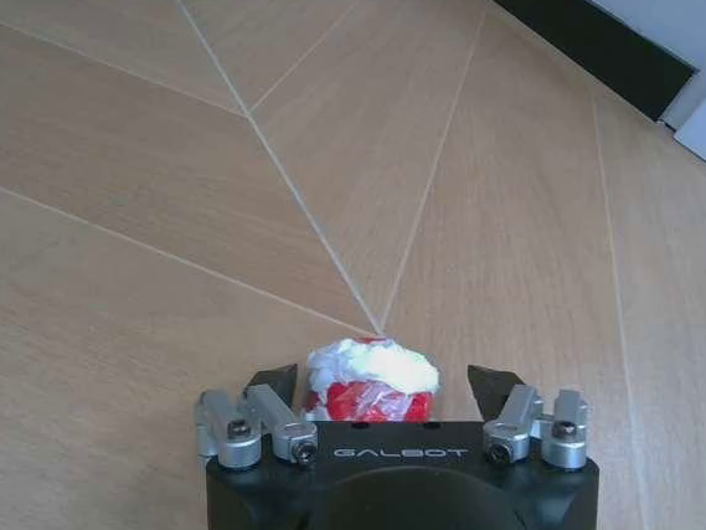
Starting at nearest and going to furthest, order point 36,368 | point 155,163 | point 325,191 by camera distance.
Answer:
1. point 36,368
2. point 155,163
3. point 325,191

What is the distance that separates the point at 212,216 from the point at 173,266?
0.04m

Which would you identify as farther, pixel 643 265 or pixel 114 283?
pixel 643 265

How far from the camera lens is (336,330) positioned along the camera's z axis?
0.24 metres

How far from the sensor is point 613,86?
1.926ft

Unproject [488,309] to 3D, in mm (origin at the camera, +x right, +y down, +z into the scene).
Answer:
(77, 25, 274)

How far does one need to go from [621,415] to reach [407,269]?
0.14m

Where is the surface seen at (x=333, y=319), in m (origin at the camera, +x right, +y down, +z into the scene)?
(-0.010, 0.027, 0.243)

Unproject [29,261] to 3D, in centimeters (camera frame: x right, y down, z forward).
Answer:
(-14.5, -0.2, 21.7)

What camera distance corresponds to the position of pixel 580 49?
60.6cm

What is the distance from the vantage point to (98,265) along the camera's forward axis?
0.740 feet

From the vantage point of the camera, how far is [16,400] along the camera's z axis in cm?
17.9

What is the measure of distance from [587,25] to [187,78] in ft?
1.65

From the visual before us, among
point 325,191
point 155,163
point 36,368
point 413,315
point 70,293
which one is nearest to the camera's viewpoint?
point 36,368

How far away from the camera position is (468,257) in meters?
0.30

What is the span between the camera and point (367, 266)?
0.901 ft

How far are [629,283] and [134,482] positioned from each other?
31.7 centimetres

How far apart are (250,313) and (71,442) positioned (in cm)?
8.8

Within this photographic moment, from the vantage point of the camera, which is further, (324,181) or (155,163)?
(324,181)

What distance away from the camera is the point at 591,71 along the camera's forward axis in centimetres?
60.2

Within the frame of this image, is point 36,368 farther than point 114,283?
No

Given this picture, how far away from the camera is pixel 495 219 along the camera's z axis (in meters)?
0.33

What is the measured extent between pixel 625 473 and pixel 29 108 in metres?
0.38
